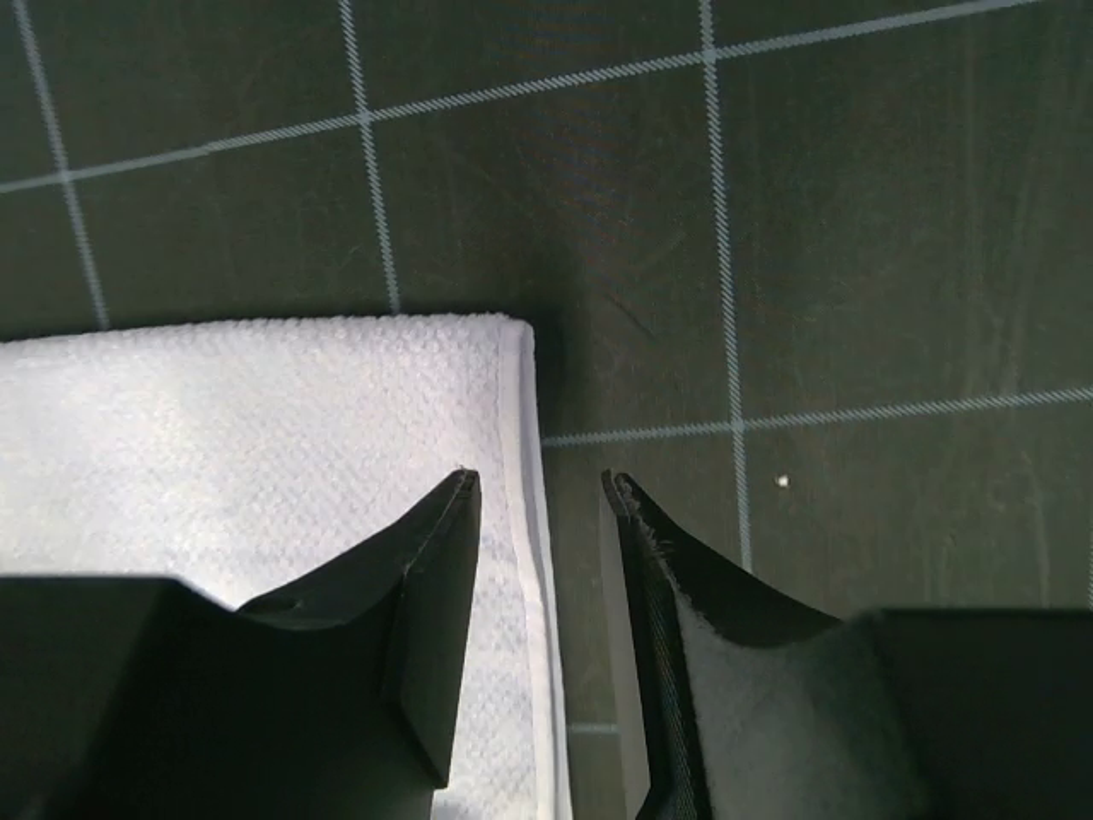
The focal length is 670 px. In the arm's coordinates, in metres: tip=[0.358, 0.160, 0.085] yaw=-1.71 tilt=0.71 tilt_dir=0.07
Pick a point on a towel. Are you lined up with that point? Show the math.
Towel: pixel (226, 453)
Going straight down, the gripper lands at: (577, 427)
Offset right in the picture ≈ -0.125 m
Offset up in the picture ≈ -0.015 m
Picture right, in the arm's axes = (cos(yaw), sin(yaw)) = (cos(-1.71), sin(-1.71)) = (-0.139, -0.990)
Picture up, in the arm's axes = (-sin(yaw), cos(yaw)) = (0.990, -0.139)
Move = offset right × picture right + offset up × picture up = -0.125 × (-0.139, -0.990) + (-0.015) × (0.990, -0.139) = (0.003, 0.126) m
Target = tip + move = (0.358, 0.160) + (0.003, 0.126) = (0.361, 0.286) m
Distance to move = √(0.003² + 0.126²) = 0.126 m
Lined up (within 0.02 m)? 0.126 ≥ 0.02, so no
